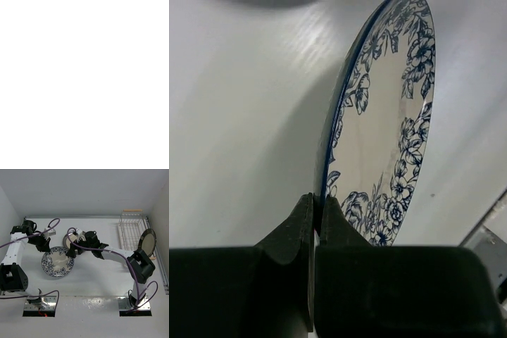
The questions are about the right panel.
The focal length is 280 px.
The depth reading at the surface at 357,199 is 171 mm.
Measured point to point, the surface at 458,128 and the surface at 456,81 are 55 mm apart.
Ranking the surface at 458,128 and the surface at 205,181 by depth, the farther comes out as the surface at 458,128.
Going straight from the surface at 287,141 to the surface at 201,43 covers 123 mm.
